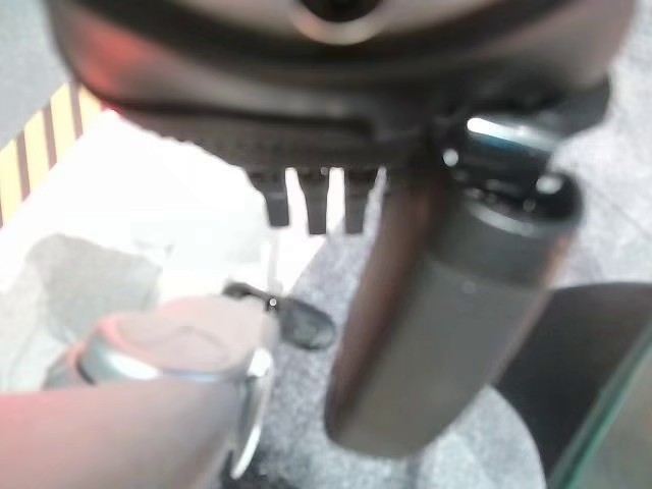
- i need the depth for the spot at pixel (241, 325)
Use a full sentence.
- From where the picture was taken, the spot at pixel (241, 325) is about 22 cm away.
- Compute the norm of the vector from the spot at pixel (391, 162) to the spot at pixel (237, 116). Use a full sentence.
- The vector from the spot at pixel (391, 162) to the spot at pixel (237, 116) has a length of 3 cm.
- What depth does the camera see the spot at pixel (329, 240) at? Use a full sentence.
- The camera's distance to the spot at pixel (329, 240) comes out to 52 cm.
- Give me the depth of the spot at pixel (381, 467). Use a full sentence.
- From the look of it, the spot at pixel (381, 467) is 48 cm from the camera.
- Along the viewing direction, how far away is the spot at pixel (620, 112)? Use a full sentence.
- In this image, the depth of the spot at pixel (620, 112) is roughly 66 cm.
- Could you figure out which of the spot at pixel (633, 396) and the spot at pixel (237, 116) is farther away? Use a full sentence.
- Out of the spot at pixel (633, 396) and the spot at pixel (237, 116), the one further from the camera is the spot at pixel (633, 396).
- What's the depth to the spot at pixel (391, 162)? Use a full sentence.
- The distance from the camera to the spot at pixel (391, 162) is 7 cm.
